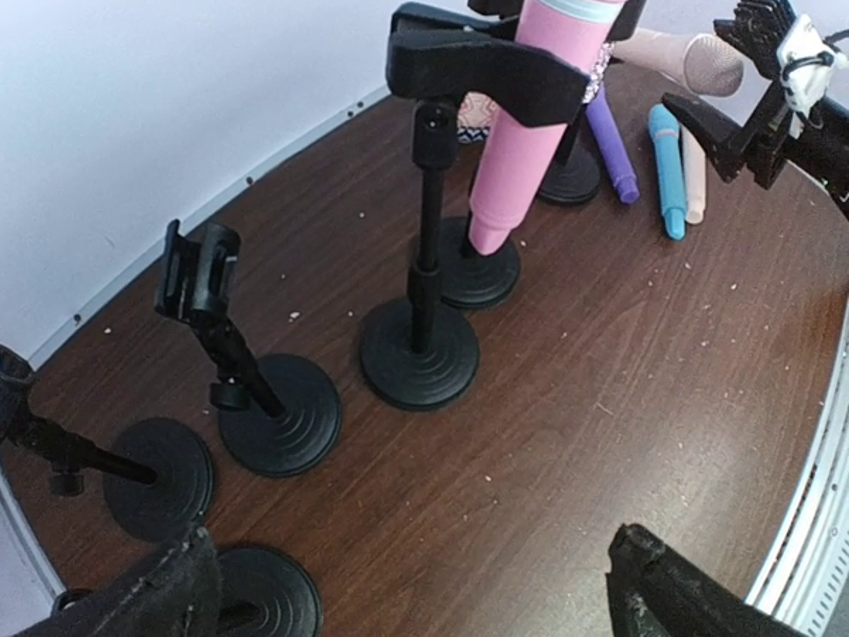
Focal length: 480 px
lateral correction for the pink microphone ... Right
the close stand at pixel (420, 346) left-right offset from the gripper axis ... Right: 0.5 cm
Wrist image vertical direction from the gripper's centerline for the pink microphone ... Up
fingers to the close stand at pixel (420, 346) forward along the gripper's pointing direction ... 29.4 cm
forward end effector travel left to the pink microphone ... 10.1 cm
